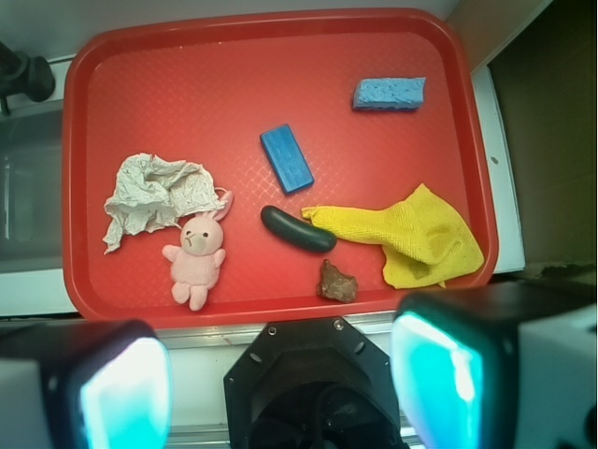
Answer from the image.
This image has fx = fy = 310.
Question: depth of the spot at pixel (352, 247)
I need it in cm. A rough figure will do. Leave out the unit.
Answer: 29

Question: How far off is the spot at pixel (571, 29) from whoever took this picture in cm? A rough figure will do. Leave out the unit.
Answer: 21

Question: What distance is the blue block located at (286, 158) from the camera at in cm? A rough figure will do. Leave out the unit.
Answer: 28

